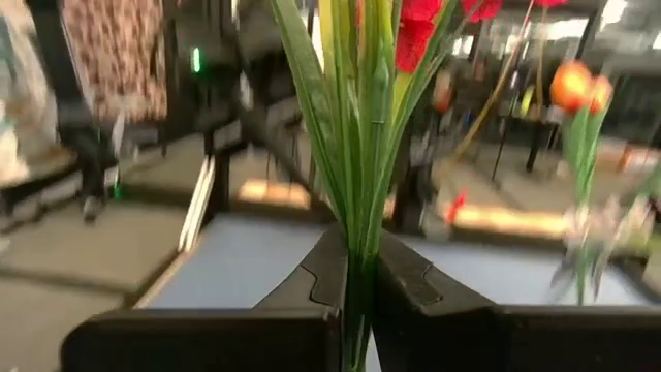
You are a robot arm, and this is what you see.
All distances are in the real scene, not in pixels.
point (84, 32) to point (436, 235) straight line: 3.12 m
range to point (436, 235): 0.62 m
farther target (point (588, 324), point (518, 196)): point (518, 196)
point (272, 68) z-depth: 0.37 m
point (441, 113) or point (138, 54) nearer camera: point (138, 54)
